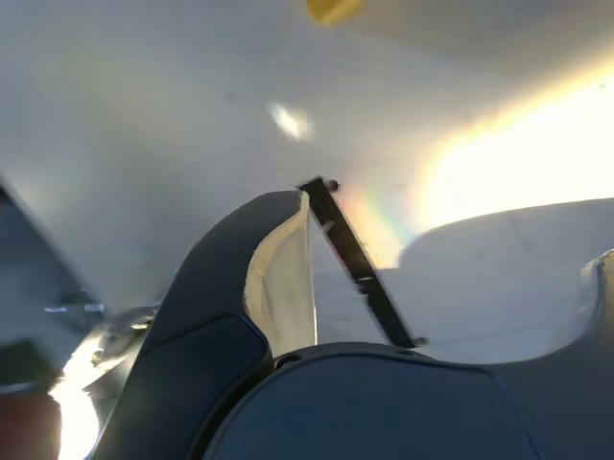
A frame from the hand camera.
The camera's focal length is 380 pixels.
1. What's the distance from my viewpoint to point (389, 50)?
about 20 centimeters
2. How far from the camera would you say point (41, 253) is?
about 39 centimeters
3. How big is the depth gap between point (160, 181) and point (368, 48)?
about 9 centimeters
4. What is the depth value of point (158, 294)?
about 36 centimeters
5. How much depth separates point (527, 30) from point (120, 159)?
about 12 centimeters
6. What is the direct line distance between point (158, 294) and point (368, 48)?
about 29 centimeters
